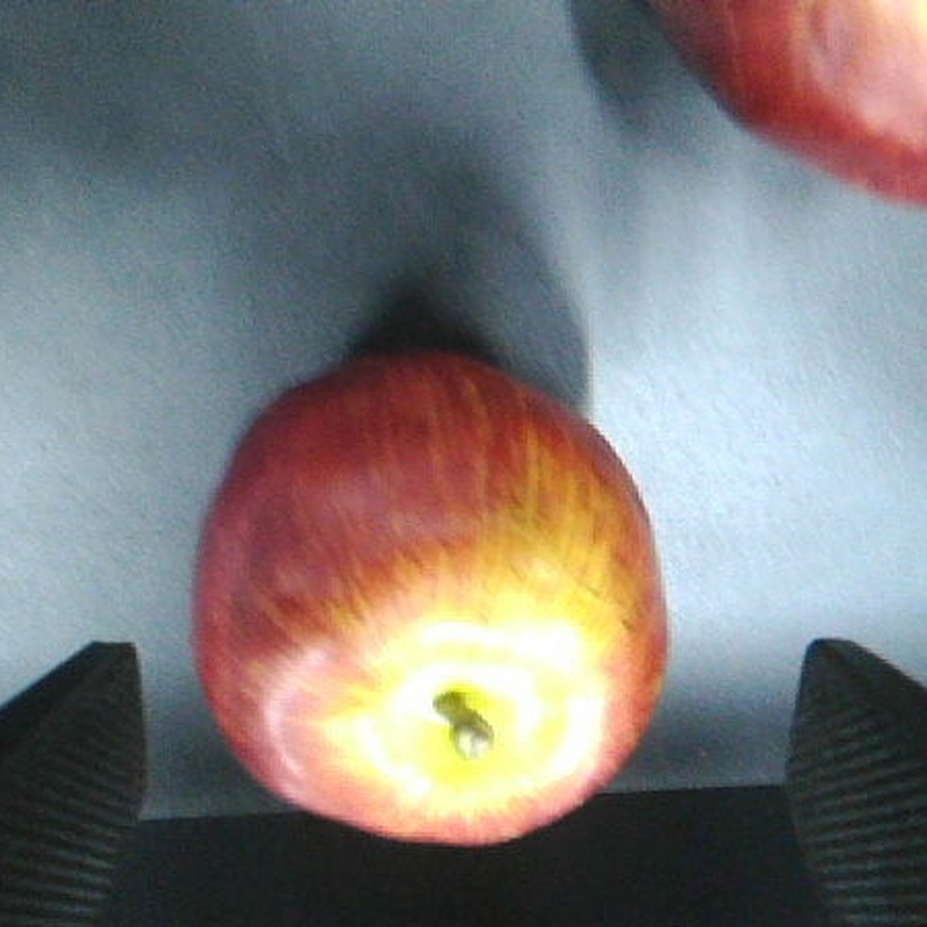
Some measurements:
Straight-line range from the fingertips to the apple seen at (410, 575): 2.3 cm.
